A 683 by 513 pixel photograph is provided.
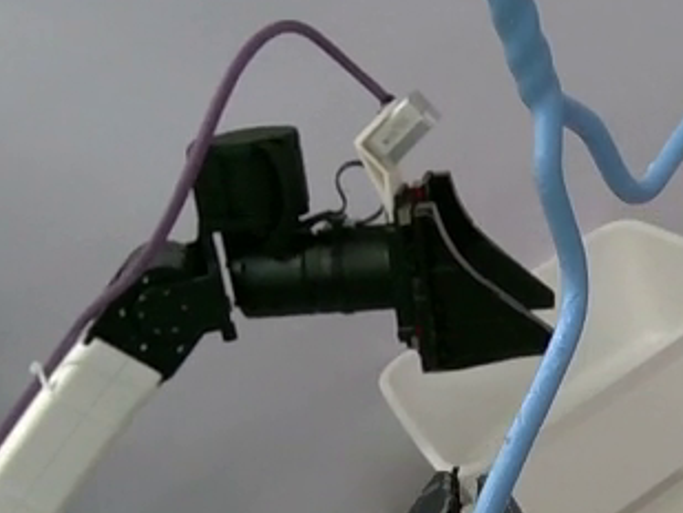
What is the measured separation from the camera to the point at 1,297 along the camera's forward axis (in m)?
0.874

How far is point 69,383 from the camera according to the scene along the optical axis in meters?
0.565

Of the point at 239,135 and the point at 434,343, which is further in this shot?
the point at 239,135

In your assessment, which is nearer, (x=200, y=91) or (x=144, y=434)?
(x=200, y=91)

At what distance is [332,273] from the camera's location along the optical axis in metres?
0.540

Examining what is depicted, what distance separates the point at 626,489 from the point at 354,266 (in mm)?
423

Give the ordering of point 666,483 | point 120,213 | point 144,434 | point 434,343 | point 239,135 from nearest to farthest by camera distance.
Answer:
1. point 434,343
2. point 239,135
3. point 666,483
4. point 120,213
5. point 144,434

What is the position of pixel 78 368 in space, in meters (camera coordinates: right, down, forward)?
(-0.160, 0.070, 0.562)

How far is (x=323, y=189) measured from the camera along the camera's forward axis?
91.7 cm

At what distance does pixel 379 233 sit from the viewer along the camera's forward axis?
0.532 metres

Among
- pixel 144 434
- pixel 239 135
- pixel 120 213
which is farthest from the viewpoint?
pixel 144 434

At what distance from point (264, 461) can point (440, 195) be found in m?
0.499

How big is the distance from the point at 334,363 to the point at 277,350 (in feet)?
0.218

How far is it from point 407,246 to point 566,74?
0.520 metres

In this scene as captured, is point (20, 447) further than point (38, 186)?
No

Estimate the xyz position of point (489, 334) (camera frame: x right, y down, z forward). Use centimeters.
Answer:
(8.9, 4.7, 51.5)

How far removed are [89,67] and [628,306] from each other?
0.625 meters

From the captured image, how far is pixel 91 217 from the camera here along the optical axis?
872mm

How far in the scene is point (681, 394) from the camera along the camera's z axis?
0.758 m

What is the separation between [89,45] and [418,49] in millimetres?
304

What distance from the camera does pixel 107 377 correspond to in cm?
56.6

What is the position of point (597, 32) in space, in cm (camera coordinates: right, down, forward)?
(27.6, -24.2, 93.3)

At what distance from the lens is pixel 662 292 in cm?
96.3
